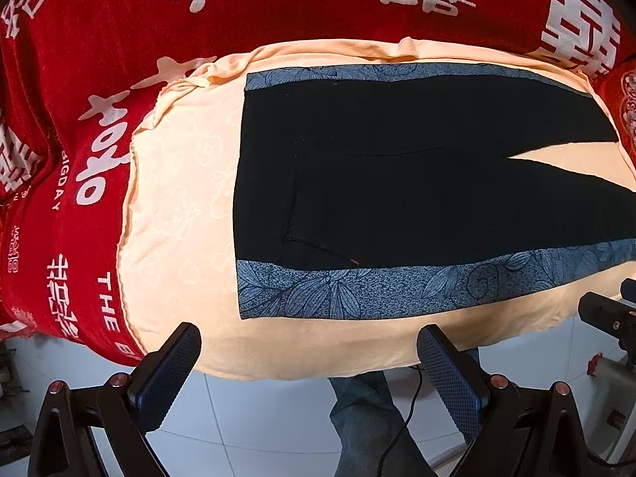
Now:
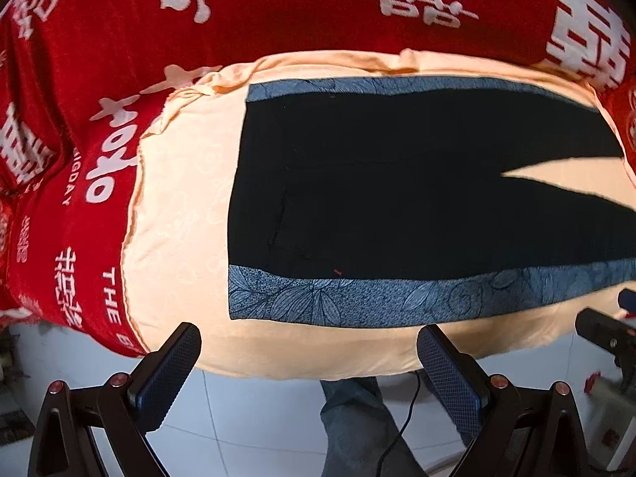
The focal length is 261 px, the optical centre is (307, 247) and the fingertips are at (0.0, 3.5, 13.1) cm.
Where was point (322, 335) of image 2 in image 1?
[339, 329]
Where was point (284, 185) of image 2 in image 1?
[292, 174]
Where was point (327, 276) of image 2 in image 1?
[344, 266]
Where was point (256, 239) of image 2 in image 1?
[266, 232]
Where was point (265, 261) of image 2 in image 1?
[277, 255]
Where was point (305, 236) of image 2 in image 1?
[318, 226]
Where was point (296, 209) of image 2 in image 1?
[307, 198]
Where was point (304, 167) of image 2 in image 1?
[312, 154]
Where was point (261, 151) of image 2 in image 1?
[264, 139]
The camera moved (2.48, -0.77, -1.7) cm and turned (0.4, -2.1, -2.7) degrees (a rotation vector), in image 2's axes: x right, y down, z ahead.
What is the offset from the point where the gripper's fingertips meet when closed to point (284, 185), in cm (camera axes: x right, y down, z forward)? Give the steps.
Match in image 1: (292, 174)
Lens distortion: small
With the camera's turn undone = (292, 174) rotated by (-0.4, 2.1, 2.7) degrees = (305, 176)
Disparity in x = 305 - 284 = 21 px
Pixels from centre = 305 - 307 = -2 px
Depth = (focal length × move right - pixels from centre × move ahead) / disparity = (261 × 2.48 - (-2) × (-1.7)) / 21 = (647.28 - 3.4) / 21 = 643.88 / 21 = 30.7 cm
Right of the camera ≈ -2.8 cm
Down from the camera ≈ -7.5 cm
Offset = (right, down, depth) - fingertips = (-2.8, -7.5, 30.7) - (0.0, 3.5, 13.1) = (-2.8, -11.0, 17.6) cm
Between the fingers? no
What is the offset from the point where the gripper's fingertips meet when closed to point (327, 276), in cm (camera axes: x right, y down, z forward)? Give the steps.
Match in image 1: (344, 266)
Lens distortion: small
With the camera's turn undone = (344, 266) rotated by (-0.4, 2.1, 2.7) degrees = (353, 270)
Disparity in x = 353 - 327 = 26 px
Pixels from centre = 353 - 307 = 46 px
Depth = (focal length × move right - pixels from centre × move ahead) / disparity = (261 × 2.48 - 46 × (-1.7)) / 26 = (647.28 - (-78.2)) / 26 = 725.48 / 26 = 27.9 cm
Right of the camera = (x - centre x) × depth / focal length = (327 - 307) × 27.9 / 261 = 2.1 cm
Down from the camera = (y - centre y) × depth / focal length = (276 - 247) × 27.9 / 261 = 3.1 cm
Offset = (right, down, depth) - fingertips = (2.1, 3.1, 27.9) - (0.0, 3.5, 13.1) = (2.1, -0.4, 14.8) cm
Between the fingers? no
